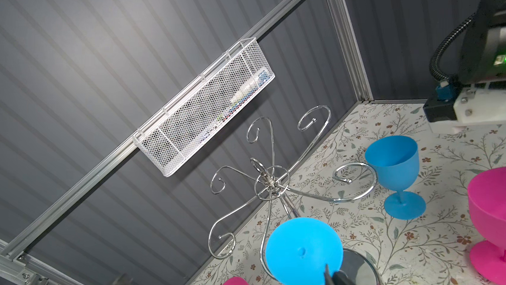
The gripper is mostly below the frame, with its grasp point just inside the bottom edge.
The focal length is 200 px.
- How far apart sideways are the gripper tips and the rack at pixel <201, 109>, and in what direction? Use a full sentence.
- I need to move sideways to line up with the rack at pixel <201, 109>, and the move is 6.4 cm left.
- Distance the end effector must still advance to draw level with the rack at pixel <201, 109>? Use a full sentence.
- Along the gripper's pointing direction, the rack at pixel <201, 109> lies ahead of the fingertips by 43.1 cm.
